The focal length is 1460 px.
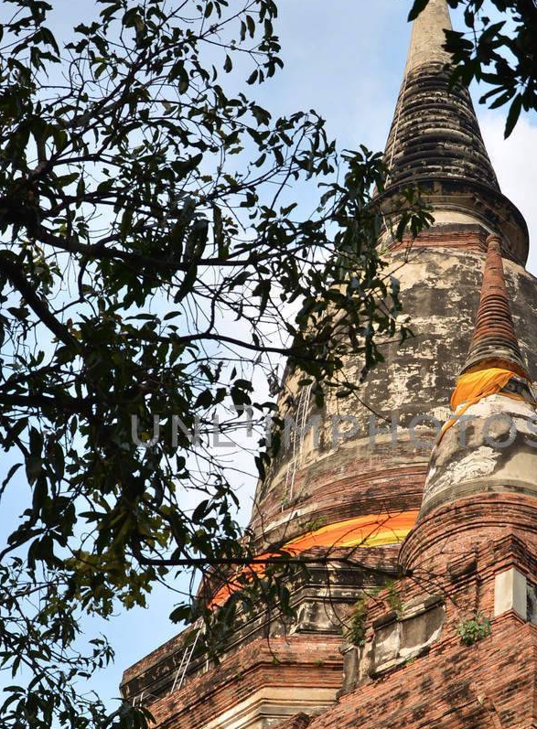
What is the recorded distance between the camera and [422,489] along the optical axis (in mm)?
16934

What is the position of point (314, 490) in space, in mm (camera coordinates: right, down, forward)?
(567, 1566, 18069)

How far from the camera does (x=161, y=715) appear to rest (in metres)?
15.0

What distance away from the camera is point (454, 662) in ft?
33.1

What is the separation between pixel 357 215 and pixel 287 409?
118cm

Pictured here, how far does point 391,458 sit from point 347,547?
2.92 metres

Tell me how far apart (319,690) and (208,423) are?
681cm

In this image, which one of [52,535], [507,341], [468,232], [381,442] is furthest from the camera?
[468,232]

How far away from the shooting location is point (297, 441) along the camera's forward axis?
1849 cm

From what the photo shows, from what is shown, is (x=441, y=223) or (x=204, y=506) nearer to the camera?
(x=204, y=506)

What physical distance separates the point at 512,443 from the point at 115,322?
18.6 feet

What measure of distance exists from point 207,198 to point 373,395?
35.2 feet

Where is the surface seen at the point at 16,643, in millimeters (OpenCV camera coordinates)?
(-1282, 1425, 7477)

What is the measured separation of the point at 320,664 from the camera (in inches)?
552

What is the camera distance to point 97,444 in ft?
24.0

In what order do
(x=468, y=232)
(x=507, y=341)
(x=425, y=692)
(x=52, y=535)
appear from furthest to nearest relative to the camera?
(x=468, y=232)
(x=507, y=341)
(x=425, y=692)
(x=52, y=535)

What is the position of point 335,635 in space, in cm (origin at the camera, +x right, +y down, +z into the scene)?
(66, 269, 1441)

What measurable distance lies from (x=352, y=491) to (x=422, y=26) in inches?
553

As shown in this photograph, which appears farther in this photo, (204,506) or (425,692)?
(425,692)

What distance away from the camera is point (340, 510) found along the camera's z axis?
17171 mm

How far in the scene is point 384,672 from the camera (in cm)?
1110

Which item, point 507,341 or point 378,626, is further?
point 507,341

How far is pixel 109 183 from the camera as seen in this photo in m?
7.80
